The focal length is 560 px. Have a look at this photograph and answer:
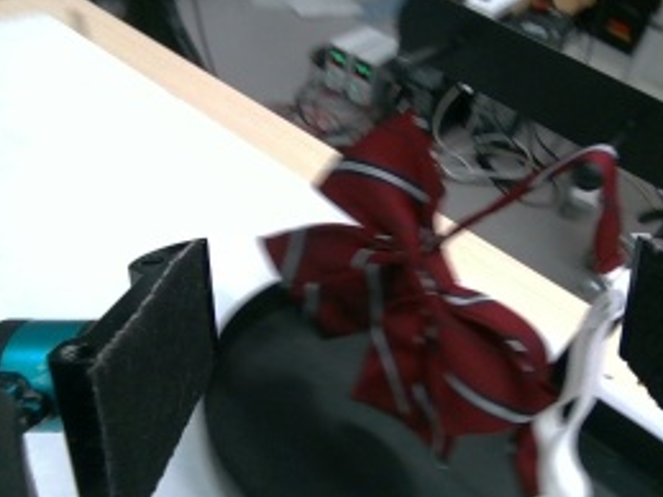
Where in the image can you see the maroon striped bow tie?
[421, 329]

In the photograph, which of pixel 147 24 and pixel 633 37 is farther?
pixel 633 37

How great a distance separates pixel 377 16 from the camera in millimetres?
2330

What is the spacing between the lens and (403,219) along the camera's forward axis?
22.9cm

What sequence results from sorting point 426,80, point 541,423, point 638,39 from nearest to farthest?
point 541,423, point 426,80, point 638,39

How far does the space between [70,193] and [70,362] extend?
35.3 cm

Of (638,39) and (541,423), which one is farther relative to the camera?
(638,39)

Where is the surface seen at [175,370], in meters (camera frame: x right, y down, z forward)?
(-0.023, 0.018, 0.085)

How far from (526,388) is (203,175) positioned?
0.290 metres

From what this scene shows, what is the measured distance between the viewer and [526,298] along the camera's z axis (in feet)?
1.272

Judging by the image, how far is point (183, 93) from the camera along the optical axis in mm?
521

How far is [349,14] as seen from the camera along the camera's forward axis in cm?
230.3

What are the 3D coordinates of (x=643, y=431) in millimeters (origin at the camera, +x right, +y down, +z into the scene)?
(156, 91, 268)

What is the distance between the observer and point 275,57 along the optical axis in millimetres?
1946

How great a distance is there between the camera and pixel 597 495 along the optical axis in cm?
27.2

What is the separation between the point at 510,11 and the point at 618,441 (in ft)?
5.131

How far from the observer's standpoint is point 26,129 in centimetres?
42.5

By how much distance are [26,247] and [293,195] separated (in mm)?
173
